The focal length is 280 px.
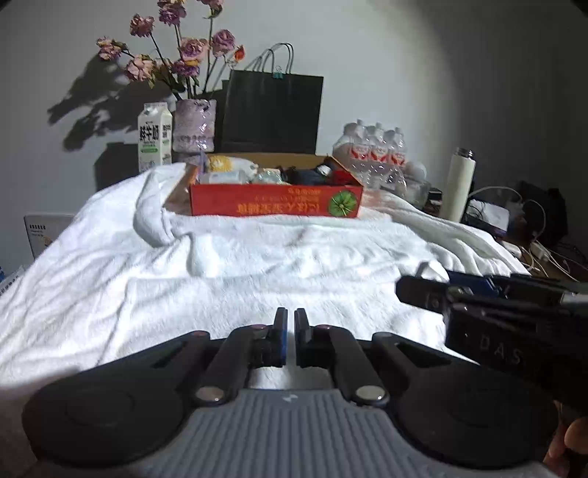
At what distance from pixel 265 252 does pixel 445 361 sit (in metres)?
0.31

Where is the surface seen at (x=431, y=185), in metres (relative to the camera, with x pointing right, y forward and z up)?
(0.492, 0.862, 0.210)

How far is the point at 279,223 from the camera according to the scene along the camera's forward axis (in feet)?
1.59

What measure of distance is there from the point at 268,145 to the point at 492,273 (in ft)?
1.94

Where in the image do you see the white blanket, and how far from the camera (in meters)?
(257,265), 0.356 meters

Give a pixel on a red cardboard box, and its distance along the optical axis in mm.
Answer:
(276, 204), 496 mm

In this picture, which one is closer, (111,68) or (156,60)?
(156,60)

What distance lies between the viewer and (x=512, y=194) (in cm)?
87.6

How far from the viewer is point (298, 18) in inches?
23.81

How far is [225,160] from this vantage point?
1.859ft

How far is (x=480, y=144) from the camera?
0.80 metres

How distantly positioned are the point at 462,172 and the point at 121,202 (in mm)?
754

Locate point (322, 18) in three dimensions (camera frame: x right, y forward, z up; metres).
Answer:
(0.090, 0.607, 0.676)

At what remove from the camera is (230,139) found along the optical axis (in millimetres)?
670

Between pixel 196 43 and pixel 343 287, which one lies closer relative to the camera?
pixel 343 287

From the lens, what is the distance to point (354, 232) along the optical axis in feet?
1.59

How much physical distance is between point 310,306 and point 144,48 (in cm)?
87.3

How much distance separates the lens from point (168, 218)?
466 mm

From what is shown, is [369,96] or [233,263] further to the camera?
[369,96]
